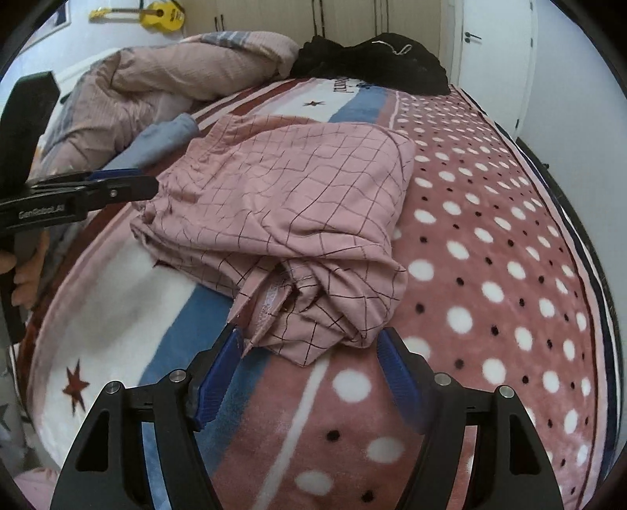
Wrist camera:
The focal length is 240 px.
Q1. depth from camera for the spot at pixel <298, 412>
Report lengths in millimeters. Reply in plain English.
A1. The distance between the lens and the spot at pixel <298, 412> is 113 mm.

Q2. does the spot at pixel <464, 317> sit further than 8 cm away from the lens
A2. yes

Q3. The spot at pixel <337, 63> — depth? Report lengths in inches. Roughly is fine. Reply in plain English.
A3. The z-distance from the camera to the spot at pixel <337, 63> is 25 in.

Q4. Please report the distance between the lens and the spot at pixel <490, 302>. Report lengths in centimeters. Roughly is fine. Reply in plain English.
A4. The z-distance from the camera to the spot at pixel <490, 302> is 14 cm.

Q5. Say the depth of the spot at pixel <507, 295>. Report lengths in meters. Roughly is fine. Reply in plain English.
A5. The estimated depth of the spot at pixel <507, 295> from the camera is 0.14 m.

